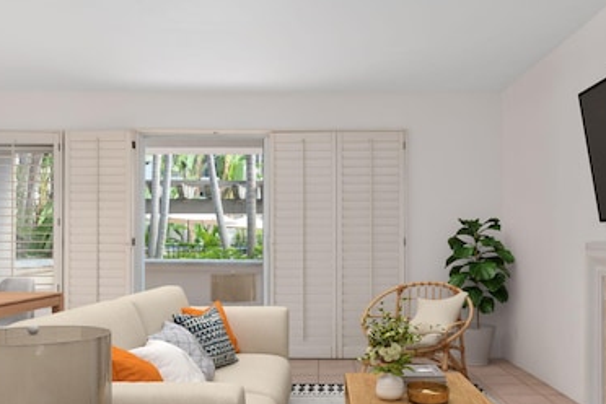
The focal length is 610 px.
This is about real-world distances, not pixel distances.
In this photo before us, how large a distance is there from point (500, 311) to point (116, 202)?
3.90 m

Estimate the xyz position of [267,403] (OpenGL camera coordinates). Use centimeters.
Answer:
(-17, -97, -289)

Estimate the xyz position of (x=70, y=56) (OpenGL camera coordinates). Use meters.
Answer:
(-1.85, 1.15, -4.99)

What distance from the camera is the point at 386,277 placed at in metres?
5.93

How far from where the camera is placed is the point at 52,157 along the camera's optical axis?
608 cm

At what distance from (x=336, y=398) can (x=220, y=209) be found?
5045mm

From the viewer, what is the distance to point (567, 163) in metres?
4.40

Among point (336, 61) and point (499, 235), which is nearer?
point (336, 61)

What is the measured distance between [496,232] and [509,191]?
1.41 feet

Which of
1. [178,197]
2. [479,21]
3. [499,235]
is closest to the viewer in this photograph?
[479,21]

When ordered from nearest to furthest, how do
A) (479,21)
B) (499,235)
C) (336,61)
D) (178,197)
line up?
(479,21), (336,61), (499,235), (178,197)

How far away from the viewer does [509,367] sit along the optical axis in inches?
214

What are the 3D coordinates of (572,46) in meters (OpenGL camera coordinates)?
(1.93, 1.11, -4.40)

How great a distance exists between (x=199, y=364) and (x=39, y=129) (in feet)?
12.9

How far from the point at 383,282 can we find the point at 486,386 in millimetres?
1548

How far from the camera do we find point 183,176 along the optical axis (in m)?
9.13

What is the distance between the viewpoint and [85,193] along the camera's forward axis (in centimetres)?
602

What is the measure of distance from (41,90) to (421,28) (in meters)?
3.82

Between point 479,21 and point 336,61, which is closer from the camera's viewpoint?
point 479,21

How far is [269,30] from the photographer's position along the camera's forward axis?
434 centimetres

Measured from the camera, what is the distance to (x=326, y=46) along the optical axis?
469cm

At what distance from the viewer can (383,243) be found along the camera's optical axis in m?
5.97

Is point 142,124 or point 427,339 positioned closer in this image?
point 427,339
